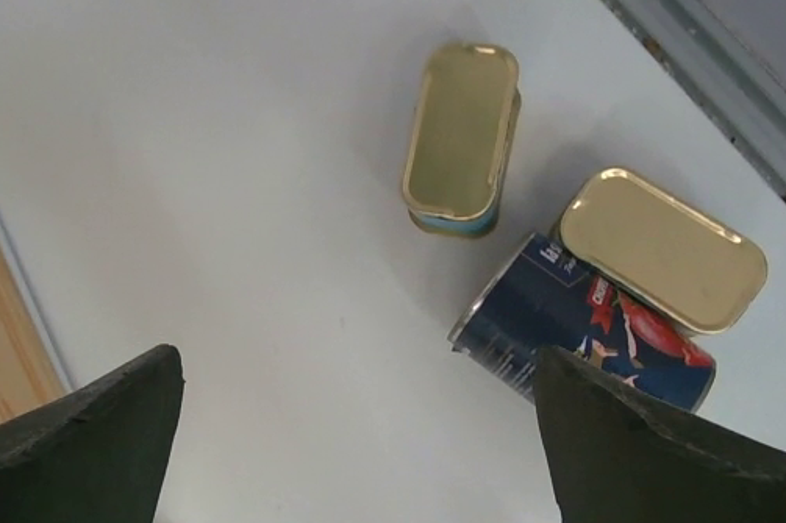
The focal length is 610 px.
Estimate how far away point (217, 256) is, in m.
0.400
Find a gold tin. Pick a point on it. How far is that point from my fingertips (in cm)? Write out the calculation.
Where the fingertips would meet: at (356, 356), depth ≈ 14.9 cm
Gold tin: at (691, 267), depth ≈ 29.0 cm
Forward = object depth − fingertip depth = 29.0 − 14.9 = 14.1 cm
Right of the fingertips ≈ 15.8 cm
Down from the fingertips ≈ -2.6 cm
Distance = √(forward² + right² + down²) = √(14.1² + 15.8² + (-2.6)²) = 21.3 cm
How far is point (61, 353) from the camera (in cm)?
41.9
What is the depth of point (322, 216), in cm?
38.6
